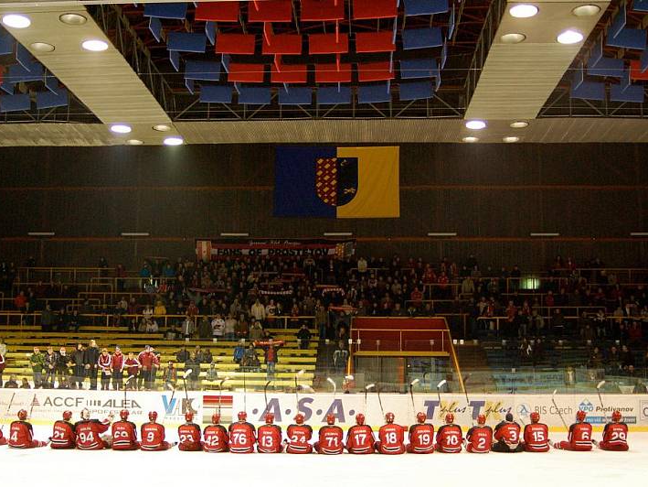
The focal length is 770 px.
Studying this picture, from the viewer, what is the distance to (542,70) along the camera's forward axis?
19.5m

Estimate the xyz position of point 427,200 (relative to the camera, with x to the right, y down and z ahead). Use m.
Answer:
(4.64, -1.95, 34.73)

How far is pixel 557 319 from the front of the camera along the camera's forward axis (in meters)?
29.5

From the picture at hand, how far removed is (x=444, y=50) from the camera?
65.2 feet

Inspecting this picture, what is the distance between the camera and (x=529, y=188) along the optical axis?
34703 millimetres

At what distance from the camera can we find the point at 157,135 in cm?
2620

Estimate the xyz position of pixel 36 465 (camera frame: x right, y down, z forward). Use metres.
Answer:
(-5.72, 4.40, 15.24)

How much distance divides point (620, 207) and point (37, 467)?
2770 centimetres

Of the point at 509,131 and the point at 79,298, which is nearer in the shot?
the point at 509,131

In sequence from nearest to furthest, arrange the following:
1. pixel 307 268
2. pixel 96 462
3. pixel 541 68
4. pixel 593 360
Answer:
pixel 96 462 → pixel 541 68 → pixel 593 360 → pixel 307 268

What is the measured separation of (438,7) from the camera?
1643 centimetres

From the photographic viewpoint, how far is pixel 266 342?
26.3 meters

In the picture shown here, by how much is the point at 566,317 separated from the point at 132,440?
61.0 ft

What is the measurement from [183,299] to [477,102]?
14713 millimetres

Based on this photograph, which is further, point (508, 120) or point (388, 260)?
point (388, 260)

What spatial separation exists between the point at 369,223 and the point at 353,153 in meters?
3.30

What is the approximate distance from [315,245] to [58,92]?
13.9m

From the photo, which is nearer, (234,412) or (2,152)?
(234,412)

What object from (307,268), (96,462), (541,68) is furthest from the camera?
(307,268)

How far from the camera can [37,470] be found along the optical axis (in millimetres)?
14608

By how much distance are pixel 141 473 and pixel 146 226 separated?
21.9 meters

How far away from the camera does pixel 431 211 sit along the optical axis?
114ft

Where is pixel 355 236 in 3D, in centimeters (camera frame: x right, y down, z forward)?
(138, -30, 3434)
